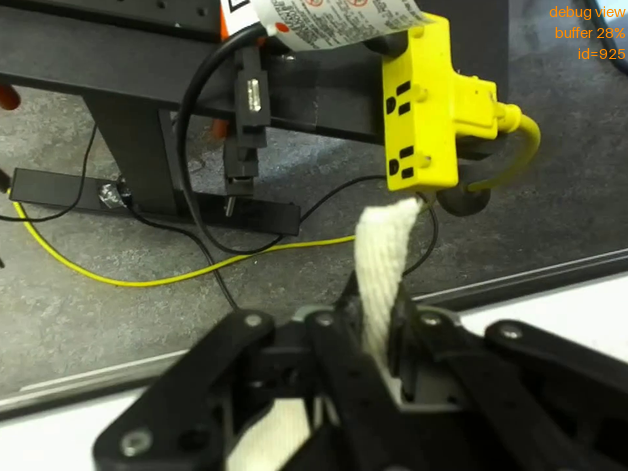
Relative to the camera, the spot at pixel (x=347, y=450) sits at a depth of 0.08 metres.
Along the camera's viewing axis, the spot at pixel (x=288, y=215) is 1.11 metres out.
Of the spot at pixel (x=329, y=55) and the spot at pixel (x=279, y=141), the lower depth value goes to the spot at pixel (x=329, y=55).
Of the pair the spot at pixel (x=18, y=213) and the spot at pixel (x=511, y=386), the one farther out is the spot at pixel (x=18, y=213).
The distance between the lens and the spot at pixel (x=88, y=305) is 1.05 metres.
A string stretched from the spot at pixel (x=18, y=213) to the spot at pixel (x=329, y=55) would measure 1.00 metres.
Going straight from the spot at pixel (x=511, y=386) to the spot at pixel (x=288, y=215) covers 1.02 metres.
